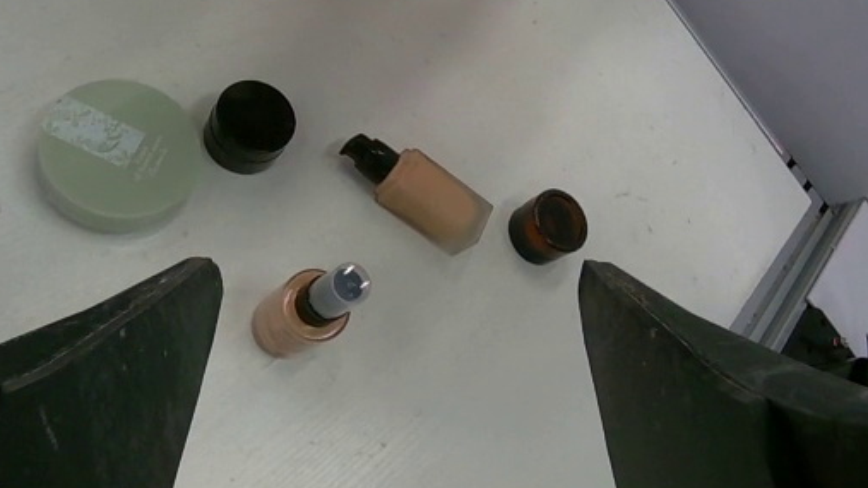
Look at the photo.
[request] Tell me the sideways offset of the bottle seen at column 420, row 192 relative to the end effector. Reply in plain English.
[reply] That's 0.004 m to the right.
[request] What's the along-axis gap between the gripper tips and the bottle seen at column 420, row 192? Reply in plain English.
[reply] The bottle seen at column 420, row 192: 0.183 m.
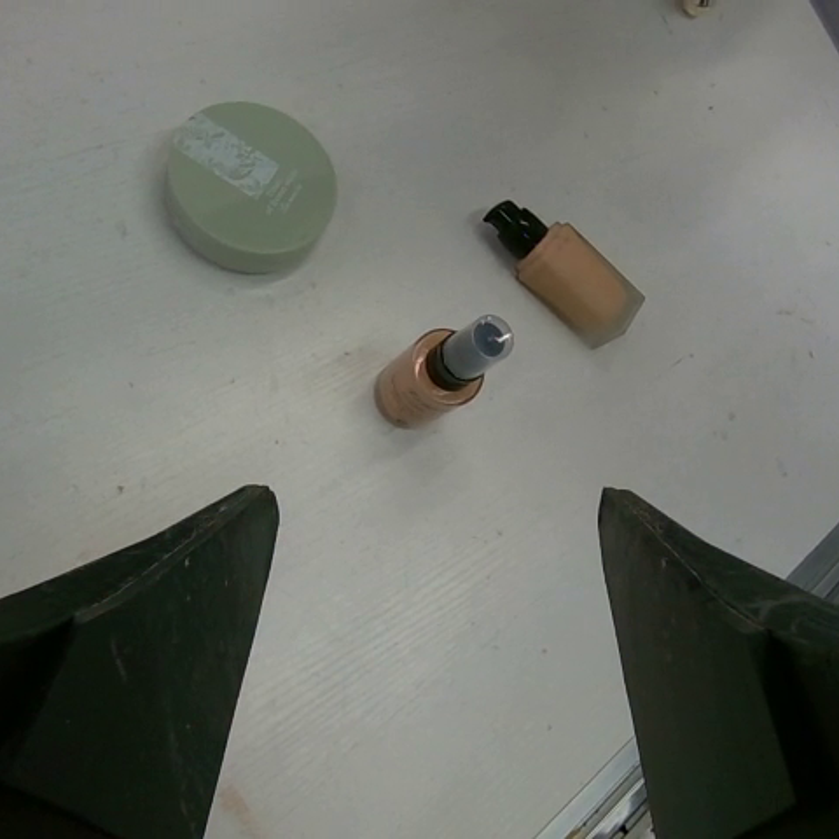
[request] Tell me the sideways offset of the small BB cream bottle seen at column 563, row 270 relative to the end effector. Reply in plain English.
[reply] That's 0.061 m to the right.
[request] What's the along-axis gap between the gripper tips and the small BB cream bottle seen at column 563, row 270? Reply in plain English.
[reply] The small BB cream bottle seen at column 563, row 270: 0.225 m.
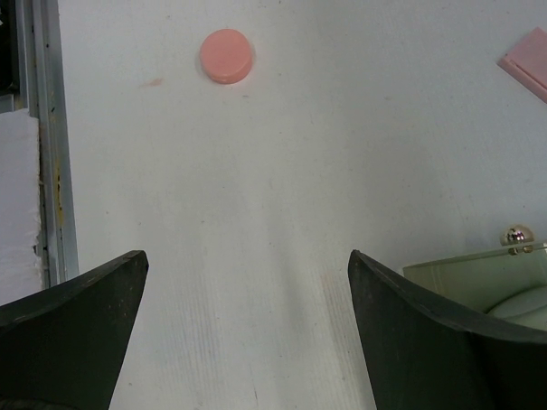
[request] Tell me the sideways offset of the pink disc relative to the end effector. Reply in plain English.
[reply] That's 0.033 m to the left.
[request] What's the along-axis gap between the gripper tips and the pink disc? Reply in plain English.
[reply] The pink disc: 0.293 m.
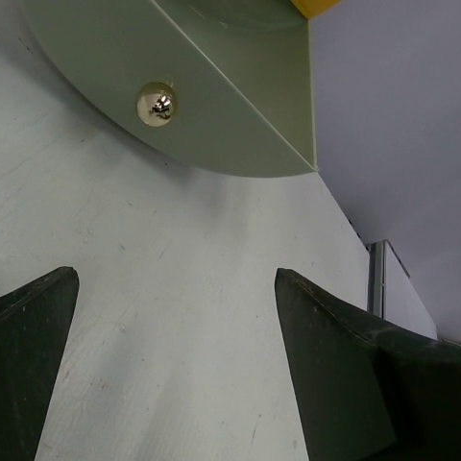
[request] Tell me the sideways offset of the gold knob relative to the end effector. Reply in plain English.
[reply] That's 0.013 m to the left.
[request] What's the along-axis gap between the gripper tips and the gold knob? Reply in plain English.
[reply] The gold knob: 0.100 m.
